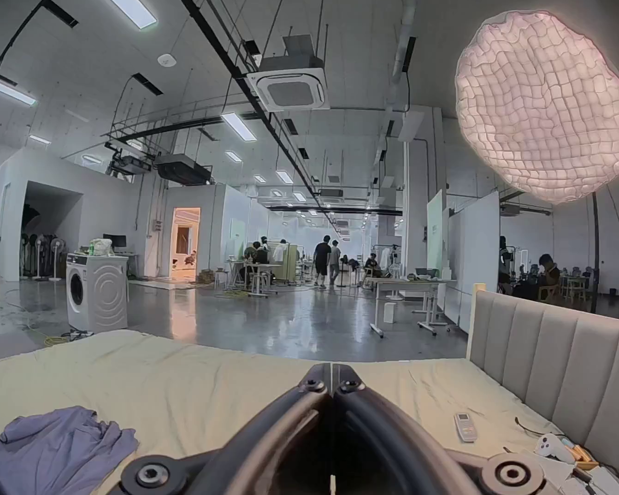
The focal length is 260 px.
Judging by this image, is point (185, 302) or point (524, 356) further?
point (185, 302)

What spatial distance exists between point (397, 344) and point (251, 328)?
192.1 centimetres

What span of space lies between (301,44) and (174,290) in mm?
6269

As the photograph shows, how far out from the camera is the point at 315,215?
27.061 feet

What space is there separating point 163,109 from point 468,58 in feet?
27.475

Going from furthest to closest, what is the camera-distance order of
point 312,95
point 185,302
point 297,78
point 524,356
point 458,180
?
point 458,180, point 185,302, point 312,95, point 297,78, point 524,356

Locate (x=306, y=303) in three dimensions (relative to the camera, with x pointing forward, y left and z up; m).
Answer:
(5.443, 0.067, -1.190)

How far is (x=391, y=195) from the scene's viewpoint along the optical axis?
25.815 ft

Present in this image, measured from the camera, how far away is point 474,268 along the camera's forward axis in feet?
9.586

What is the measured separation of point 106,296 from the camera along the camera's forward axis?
7.467 ft

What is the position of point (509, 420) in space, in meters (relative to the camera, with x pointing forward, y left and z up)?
(0.513, -0.595, -0.525)

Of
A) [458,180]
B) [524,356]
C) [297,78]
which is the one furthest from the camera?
[458,180]

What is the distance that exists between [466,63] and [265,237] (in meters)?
7.698

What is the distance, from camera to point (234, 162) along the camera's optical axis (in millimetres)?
8466

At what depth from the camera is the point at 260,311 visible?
4.438 meters

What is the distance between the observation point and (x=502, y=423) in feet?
1.666

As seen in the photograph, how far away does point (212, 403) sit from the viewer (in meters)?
0.705

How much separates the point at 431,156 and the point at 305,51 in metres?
4.011

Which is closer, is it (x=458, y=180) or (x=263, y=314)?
(x=263, y=314)

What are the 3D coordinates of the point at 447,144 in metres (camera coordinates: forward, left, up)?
(6.977, -4.213, 3.268)

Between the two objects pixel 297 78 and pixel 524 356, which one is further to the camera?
pixel 297 78

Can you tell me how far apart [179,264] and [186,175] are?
9.206 feet

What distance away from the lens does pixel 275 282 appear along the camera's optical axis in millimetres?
7853
